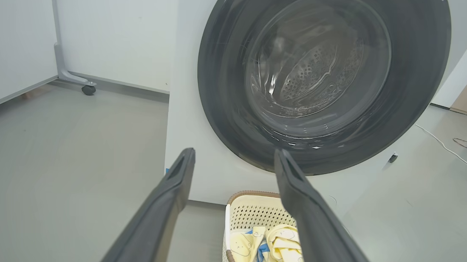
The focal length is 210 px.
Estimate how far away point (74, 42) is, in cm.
97.4
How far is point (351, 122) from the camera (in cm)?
47.6
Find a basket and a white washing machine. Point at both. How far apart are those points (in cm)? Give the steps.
Basket: pixel (255, 210), depth ≈ 56.3 cm
White washing machine: pixel (313, 57), depth ≈ 44.5 cm
Gap across the image ≈ 39.2 cm
Depth gap = 56.3 − 44.5 = 11.8 cm
Straight-line distance = √(gap across the image² + depth gap²) = √(39.2² + 11.8²) = 40.9 cm
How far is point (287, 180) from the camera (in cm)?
8.5
